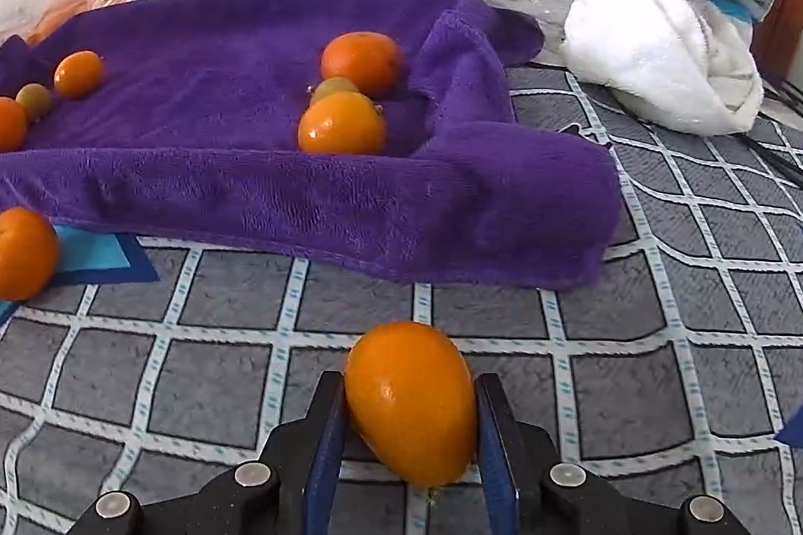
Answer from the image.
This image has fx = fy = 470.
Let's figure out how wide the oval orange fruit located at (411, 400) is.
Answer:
About 2.8cm, judging by the image.
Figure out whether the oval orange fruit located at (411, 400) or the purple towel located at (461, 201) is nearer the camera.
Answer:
The oval orange fruit, by the look of it.
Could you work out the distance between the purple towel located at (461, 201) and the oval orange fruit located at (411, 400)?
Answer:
The distance is about 6.7cm.
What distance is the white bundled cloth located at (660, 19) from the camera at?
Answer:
It's 19.4cm away.
